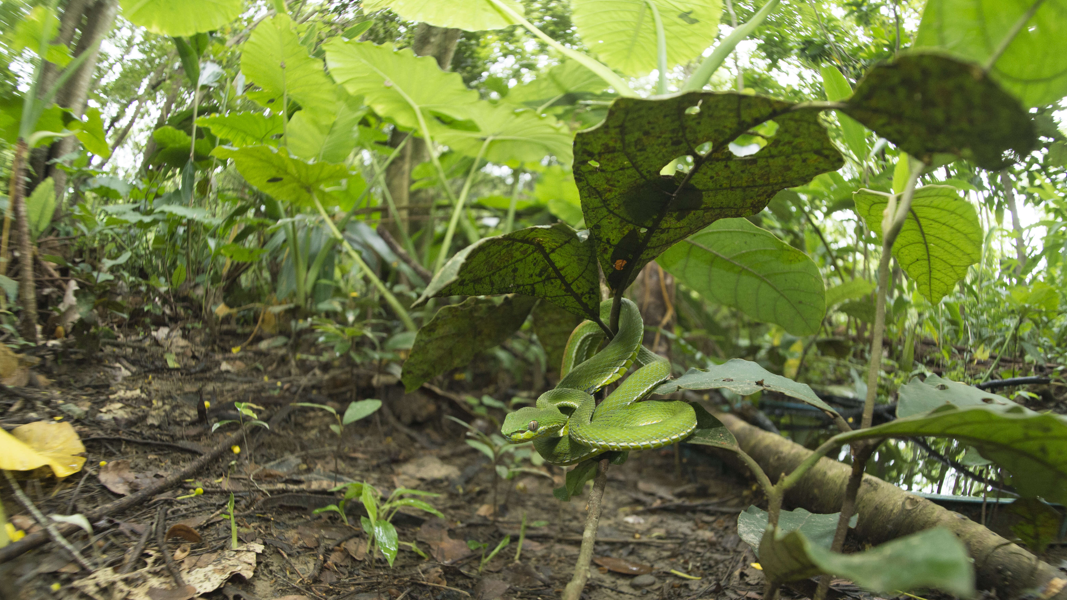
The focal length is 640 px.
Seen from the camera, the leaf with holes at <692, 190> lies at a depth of 16.3 in.
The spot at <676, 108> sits 14.2 in from the camera.
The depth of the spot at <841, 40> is 22.1 in.
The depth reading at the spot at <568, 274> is 19.0 in.
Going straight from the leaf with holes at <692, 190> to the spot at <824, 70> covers 9.6 in.
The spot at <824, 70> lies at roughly 21.9 in from the camera.
